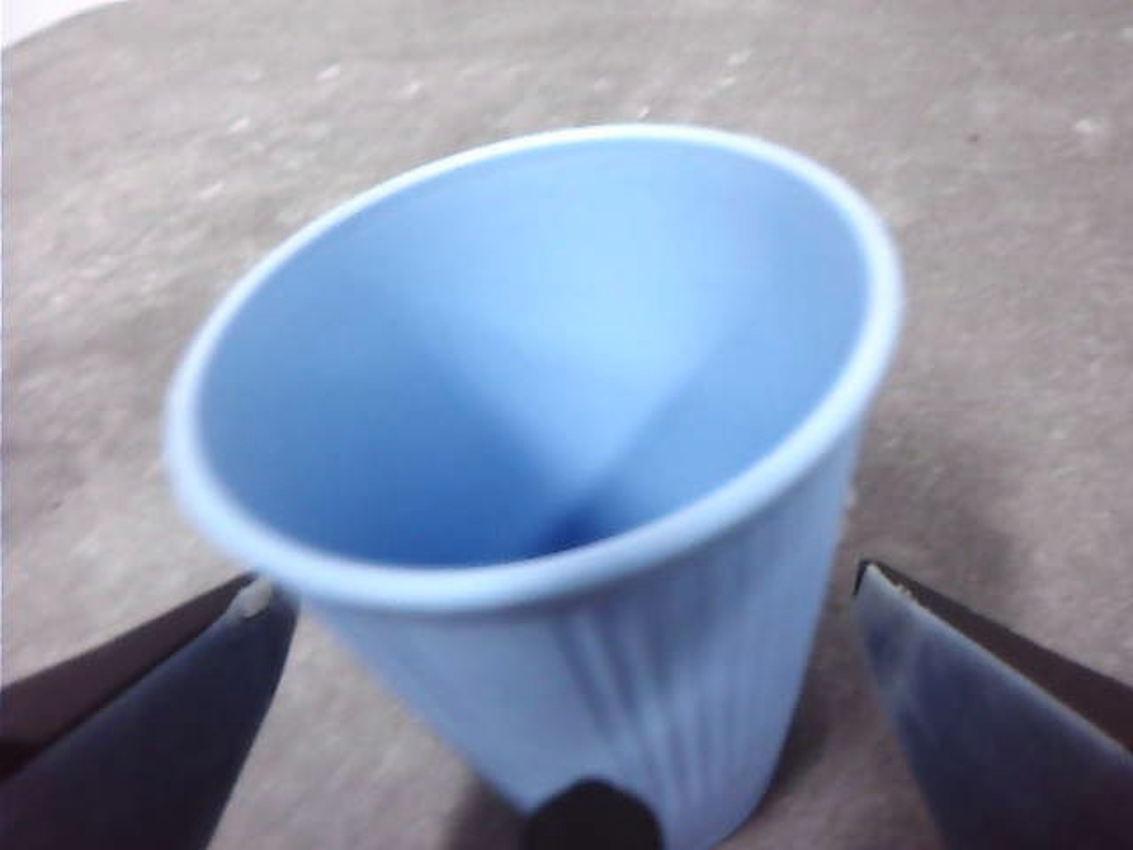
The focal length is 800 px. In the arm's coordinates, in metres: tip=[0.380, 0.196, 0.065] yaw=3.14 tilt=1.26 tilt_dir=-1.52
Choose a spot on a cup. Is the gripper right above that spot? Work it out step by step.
Cup: pixel (547, 445)
Where the gripper would land: (613, 729)
Error right in the image ≈ -0.006 m
Error up in the image ≈ 0.027 m
Image right, in the arm's axes = (cos(yaw), sin(yaw)) = (cos(3.14), sin(3.14)) = (-1.000, 0.002)
Image up, in the arm's axes = (-sin(yaw), cos(yaw)) = (-0.002, -1.000)
Move = error right · image right + error up · image up = -0.006 · (-1.000, 0.002) + 0.027 · (-0.002, -1.000) = (0.006, -0.027) m
Target = tip + move = (0.380, 0.196) + (0.006, -0.027) = (0.386, 0.169) m
Distance to move = √(0.006² + (-0.027)²) = 0.028 m
Lined up (within 0.02 m)? 0.028 ≥ 0.02, so no
